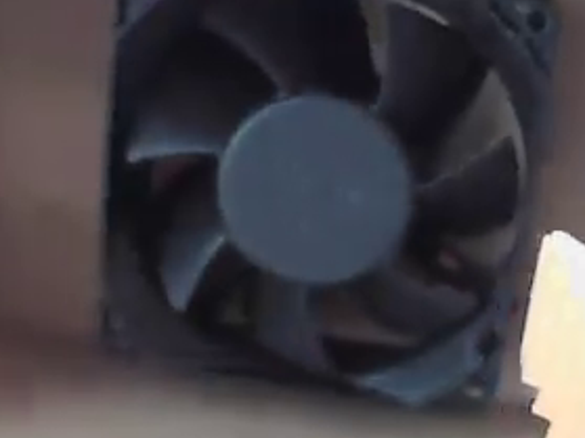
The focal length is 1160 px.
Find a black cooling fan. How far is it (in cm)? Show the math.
Location: (326, 168)
Edge pixels: (110, 156), (526, 202)
Size in pixels = sqrt((526 - 110)**2 + (202 - 156)**2) = 419 px
Real size ~ 9.1 cm
Depth = focal length * real size / size in pixels = 1160 * 9.1 / 419 = 25.2 cm
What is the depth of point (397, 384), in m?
0.250
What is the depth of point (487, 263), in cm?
24.7
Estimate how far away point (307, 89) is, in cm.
24.3
